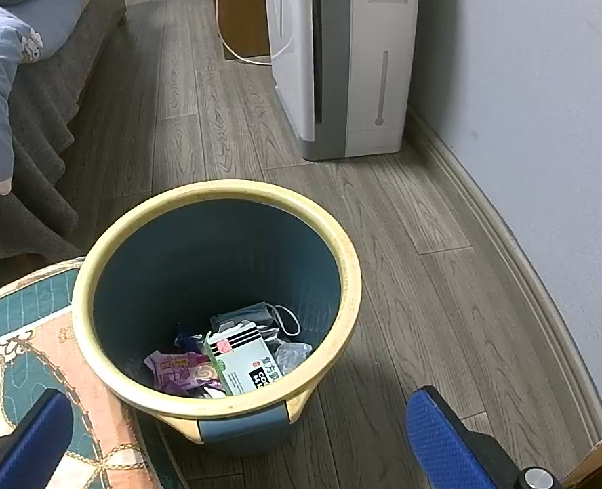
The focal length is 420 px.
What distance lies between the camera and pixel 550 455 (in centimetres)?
47.6

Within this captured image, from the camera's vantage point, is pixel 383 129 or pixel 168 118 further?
pixel 168 118

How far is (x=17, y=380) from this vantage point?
303 millimetres

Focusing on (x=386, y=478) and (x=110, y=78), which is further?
(x=110, y=78)

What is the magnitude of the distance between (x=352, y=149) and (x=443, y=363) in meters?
0.506

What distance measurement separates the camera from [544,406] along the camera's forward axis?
0.529 metres

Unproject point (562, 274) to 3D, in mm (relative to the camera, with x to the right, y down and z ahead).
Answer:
(397, 35, 539)

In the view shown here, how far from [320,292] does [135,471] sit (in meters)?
0.257

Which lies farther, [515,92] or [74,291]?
[515,92]

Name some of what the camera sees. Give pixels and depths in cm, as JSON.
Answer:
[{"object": "white air purifier", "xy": [347, 20], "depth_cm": 68.0}]

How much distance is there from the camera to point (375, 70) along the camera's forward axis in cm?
77.0

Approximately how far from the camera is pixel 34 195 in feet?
1.831

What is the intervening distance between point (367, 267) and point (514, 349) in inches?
11.26

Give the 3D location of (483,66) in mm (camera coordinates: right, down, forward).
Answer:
(325, -312, 633)

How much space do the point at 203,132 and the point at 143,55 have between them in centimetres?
70.9

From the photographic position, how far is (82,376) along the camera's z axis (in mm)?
309

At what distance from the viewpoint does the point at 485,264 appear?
0.716m

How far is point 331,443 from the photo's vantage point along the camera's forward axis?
502mm
